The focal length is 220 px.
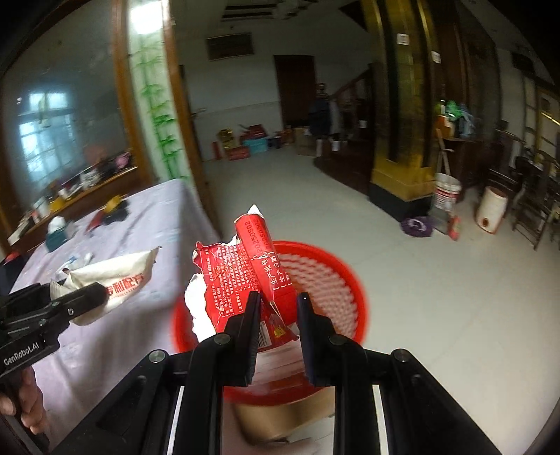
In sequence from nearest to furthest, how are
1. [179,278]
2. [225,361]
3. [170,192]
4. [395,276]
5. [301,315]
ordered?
[225,361] < [301,315] < [179,278] < [170,192] < [395,276]

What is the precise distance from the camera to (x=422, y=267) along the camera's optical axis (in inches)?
47.26

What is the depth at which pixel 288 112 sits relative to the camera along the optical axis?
4033 millimetres

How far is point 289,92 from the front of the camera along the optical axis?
3.800 meters

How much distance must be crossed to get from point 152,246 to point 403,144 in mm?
1720

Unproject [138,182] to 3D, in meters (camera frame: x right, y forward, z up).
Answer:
(-0.684, 0.880, 0.298)

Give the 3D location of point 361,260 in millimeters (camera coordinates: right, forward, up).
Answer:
(565, 1349, -123)

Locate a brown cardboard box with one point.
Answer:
[280,417]

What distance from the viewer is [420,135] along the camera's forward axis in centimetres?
121.3

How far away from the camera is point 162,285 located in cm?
28.9

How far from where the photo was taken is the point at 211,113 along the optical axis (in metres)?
3.567

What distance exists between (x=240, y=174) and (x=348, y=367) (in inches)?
124.10

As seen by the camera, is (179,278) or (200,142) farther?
(200,142)

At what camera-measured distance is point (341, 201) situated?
6.577 feet

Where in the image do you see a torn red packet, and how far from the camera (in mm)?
(242, 280), 130 mm

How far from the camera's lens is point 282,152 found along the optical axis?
3713 millimetres

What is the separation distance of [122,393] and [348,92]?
327.4 centimetres

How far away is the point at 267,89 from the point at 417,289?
4.423 m

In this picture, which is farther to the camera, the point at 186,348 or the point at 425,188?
the point at 425,188
